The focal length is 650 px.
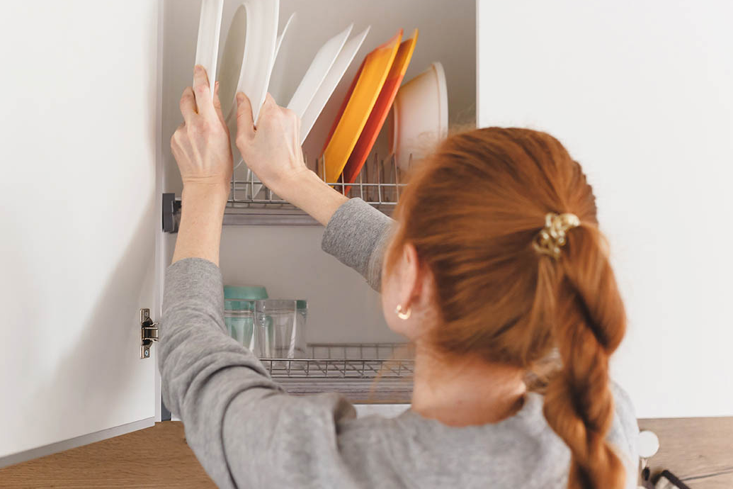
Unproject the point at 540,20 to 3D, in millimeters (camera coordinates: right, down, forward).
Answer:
(242, -311, 901)

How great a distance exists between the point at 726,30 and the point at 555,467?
0.70 meters

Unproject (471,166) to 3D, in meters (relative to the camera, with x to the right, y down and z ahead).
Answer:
(0.09, -0.07, 0.57)

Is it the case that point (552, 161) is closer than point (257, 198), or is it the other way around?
point (552, 161)

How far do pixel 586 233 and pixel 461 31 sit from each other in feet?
2.29

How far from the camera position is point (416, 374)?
25.7 inches

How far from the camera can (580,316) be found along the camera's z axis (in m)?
0.55

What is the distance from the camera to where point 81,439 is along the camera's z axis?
73cm

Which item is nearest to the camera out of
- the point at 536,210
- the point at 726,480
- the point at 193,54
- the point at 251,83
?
the point at 536,210

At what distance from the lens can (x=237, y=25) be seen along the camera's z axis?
0.98 m

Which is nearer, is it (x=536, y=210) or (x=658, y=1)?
(x=536, y=210)

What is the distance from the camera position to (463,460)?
559 mm

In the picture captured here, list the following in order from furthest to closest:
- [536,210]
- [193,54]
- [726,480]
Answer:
[726,480] > [193,54] > [536,210]

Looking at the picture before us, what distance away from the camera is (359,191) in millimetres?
1066

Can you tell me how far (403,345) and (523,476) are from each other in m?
0.50

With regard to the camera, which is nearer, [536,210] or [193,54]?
[536,210]

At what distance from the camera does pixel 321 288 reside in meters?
1.14

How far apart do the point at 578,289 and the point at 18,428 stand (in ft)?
1.72

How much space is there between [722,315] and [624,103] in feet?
1.08

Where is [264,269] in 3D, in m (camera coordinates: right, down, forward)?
(-0.18, 0.04, 1.13)

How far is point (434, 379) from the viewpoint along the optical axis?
628mm

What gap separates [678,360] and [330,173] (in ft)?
1.86

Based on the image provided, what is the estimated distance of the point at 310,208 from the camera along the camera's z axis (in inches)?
34.3
